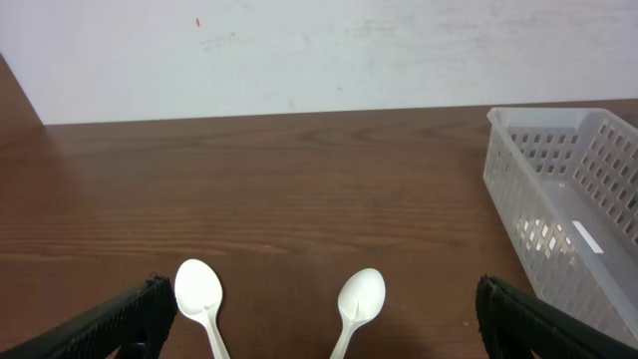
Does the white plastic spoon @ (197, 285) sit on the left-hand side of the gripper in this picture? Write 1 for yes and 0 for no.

1

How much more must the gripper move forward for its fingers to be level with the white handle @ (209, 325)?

The white handle @ (209, 325) is 11.1 centimeters ahead.

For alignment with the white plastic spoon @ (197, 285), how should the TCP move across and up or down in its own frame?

Move the gripper 10.9 centimeters to the left and 13.8 centimeters down.

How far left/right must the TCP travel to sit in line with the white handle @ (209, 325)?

Best guess: 9.0 centimeters to the left.

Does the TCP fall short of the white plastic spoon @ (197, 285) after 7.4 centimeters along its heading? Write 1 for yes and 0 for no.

1

